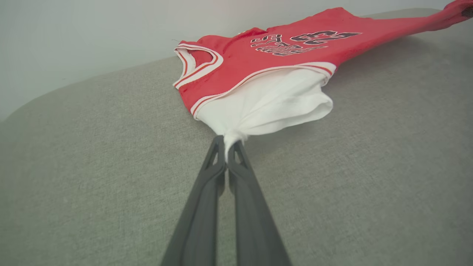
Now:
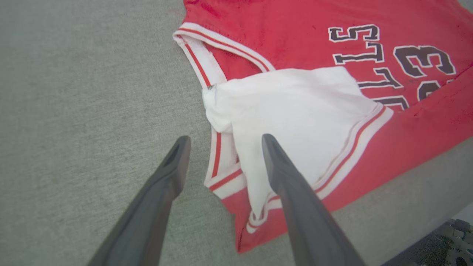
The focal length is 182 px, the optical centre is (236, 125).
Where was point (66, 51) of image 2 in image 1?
[159, 148]
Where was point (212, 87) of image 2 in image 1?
moved
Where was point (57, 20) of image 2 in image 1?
[145, 117]
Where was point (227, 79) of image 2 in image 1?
moved
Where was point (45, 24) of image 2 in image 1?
[135, 121]
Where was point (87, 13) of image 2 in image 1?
[171, 110]
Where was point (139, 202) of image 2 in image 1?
on the gripper
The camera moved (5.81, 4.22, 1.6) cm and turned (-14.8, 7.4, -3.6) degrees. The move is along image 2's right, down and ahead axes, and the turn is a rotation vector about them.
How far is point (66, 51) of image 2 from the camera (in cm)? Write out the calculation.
Match in image 1: (159, 148)
Lens distortion: too large to triangulate
Estimated depth ≈ 17.2 cm
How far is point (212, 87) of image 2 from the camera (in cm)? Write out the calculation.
Match in image 1: it moved, so can't triangulate
Estimated depth ≈ 15.2 cm
